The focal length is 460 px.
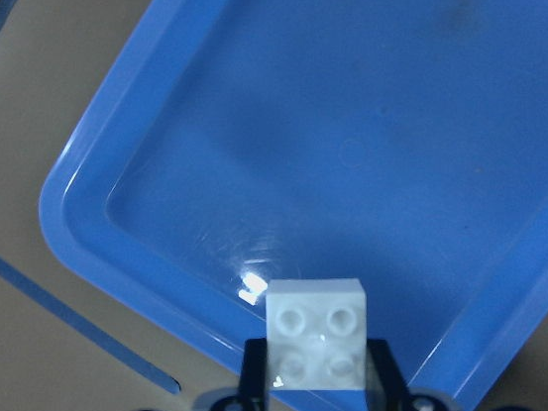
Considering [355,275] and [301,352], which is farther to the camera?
[355,275]

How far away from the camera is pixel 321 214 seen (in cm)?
27.1

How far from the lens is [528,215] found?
0.259 metres

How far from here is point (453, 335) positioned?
0.907 feet

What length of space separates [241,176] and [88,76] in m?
0.103

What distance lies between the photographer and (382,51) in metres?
0.249

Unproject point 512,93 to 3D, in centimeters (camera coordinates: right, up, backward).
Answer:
(13.3, 6.2, -25.1)

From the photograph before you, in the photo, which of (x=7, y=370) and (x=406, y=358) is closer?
(x=406, y=358)

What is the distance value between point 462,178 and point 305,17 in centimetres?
12.7

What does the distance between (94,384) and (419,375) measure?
8.17 inches

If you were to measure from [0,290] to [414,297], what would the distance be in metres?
0.256

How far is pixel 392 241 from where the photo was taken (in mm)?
273

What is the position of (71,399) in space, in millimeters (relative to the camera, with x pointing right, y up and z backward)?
(-133, -128, -312)

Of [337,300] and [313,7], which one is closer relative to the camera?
[337,300]

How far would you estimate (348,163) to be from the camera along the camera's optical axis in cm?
26.4

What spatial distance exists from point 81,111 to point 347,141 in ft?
0.503

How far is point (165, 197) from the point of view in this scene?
0.270 m

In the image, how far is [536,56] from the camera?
0.809ft

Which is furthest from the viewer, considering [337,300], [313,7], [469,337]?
[469,337]

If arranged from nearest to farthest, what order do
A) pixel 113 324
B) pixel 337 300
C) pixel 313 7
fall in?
pixel 337 300
pixel 313 7
pixel 113 324

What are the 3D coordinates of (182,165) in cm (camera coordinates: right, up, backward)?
(-5.2, 2.3, -26.7)

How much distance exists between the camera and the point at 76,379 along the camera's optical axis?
12.13 inches

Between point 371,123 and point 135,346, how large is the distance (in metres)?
0.201
